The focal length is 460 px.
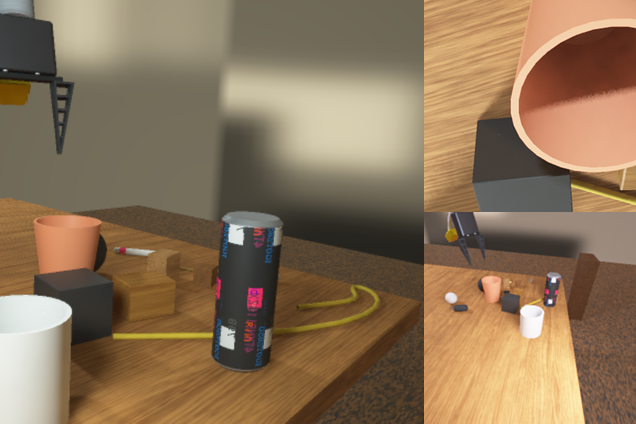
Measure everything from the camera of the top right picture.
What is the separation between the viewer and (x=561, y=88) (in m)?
0.230

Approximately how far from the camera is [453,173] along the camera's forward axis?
327 millimetres

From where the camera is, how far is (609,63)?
24.2 cm

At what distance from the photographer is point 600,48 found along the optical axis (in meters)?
0.252

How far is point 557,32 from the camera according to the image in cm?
16.0

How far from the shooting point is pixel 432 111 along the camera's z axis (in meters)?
0.291

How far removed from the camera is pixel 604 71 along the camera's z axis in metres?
0.240

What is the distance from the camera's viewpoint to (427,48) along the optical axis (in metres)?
0.262

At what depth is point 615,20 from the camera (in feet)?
0.509
